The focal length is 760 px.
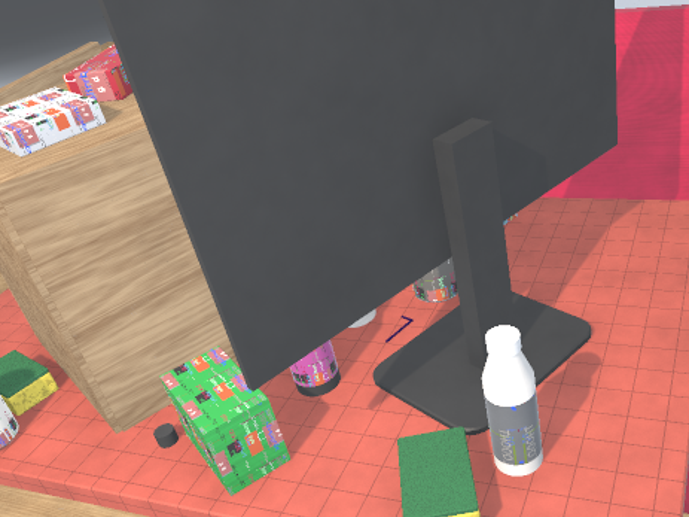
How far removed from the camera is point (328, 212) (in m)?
0.649

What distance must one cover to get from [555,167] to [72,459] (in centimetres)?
62.8

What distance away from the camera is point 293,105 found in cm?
59.9

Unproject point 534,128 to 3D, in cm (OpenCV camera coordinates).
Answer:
(20.3, -13.8, 79.4)

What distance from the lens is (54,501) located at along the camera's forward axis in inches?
80.29

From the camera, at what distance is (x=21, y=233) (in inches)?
29.96

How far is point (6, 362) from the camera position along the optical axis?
1005 millimetres

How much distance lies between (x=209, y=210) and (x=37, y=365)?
0.518m

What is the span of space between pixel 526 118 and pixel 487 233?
133mm

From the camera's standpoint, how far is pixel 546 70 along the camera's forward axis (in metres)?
0.780

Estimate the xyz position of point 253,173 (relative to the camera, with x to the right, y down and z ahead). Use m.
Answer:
(-0.067, -0.064, 0.593)

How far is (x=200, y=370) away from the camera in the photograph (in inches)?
31.72

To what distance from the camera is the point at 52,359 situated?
105.4cm

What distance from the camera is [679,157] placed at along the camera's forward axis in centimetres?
113.4

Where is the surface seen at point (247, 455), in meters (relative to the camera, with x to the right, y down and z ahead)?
(-0.094, 0.193, 0.753)
